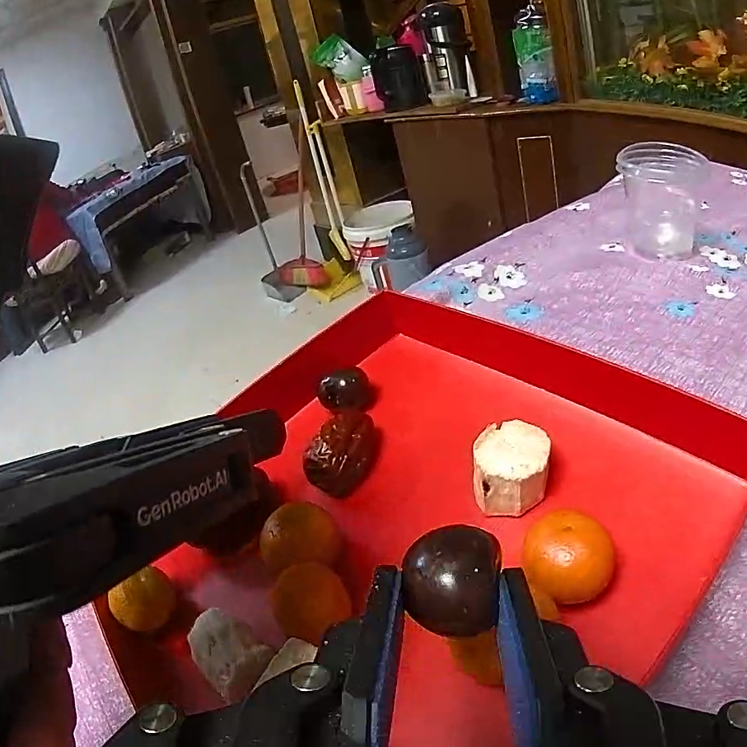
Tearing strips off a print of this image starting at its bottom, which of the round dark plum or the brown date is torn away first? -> the round dark plum
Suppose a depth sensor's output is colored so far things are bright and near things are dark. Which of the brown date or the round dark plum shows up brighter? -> the brown date
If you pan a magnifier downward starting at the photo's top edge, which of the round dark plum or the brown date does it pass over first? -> the brown date
